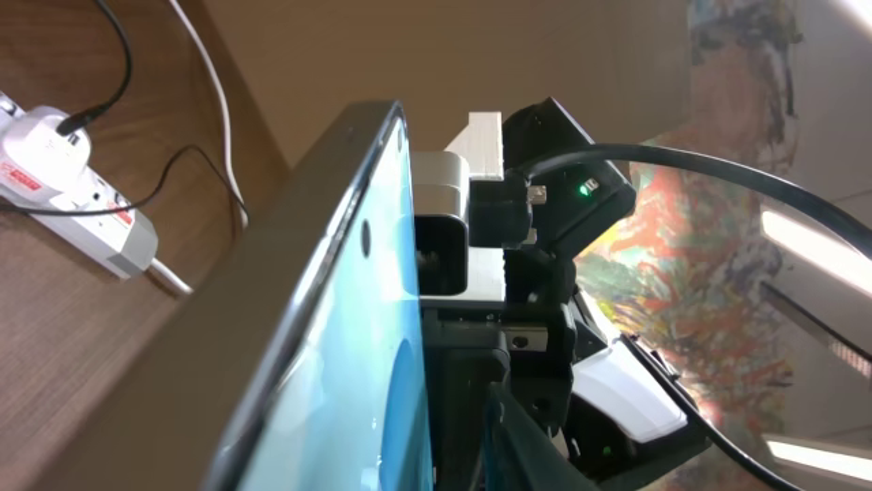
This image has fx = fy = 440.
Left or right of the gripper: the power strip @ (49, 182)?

left

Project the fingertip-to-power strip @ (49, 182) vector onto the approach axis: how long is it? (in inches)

8.9

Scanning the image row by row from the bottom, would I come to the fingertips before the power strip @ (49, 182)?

yes

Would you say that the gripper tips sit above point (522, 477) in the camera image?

yes

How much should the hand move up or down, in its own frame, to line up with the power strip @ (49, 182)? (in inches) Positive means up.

-0.9

